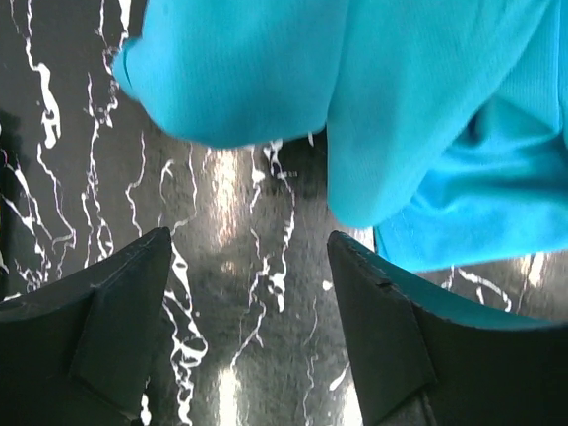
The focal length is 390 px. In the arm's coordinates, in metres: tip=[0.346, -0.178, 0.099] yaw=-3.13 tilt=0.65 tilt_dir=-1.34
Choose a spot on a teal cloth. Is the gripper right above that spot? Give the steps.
Teal cloth: at (426, 57)
Going straight down, the gripper lands at: (274, 191)
Gap right in the image ≈ 0.065 m
Gap up in the image ≈ 0.072 m
Image right, in the arm's axes = (cos(yaw), sin(yaw)) = (cos(-3.13), sin(-3.13)) = (-1.000, -0.012)
Image up, in the arm's axes = (-sin(yaw), cos(yaw)) = (0.012, -1.000)
Move = gap right · image right + gap up · image up = 0.065 · (-1.000, -0.012) + 0.072 · (0.012, -1.000) = (-0.064, -0.073) m
New position = tip + move = (0.346, -0.178) + (-0.064, -0.073) = (0.282, -0.251) m
Length of the move = √((-0.064)² + (-0.073)²) = 0.097 m
Lined up (within 0.02 m)? 0.097 ≥ 0.02, so no
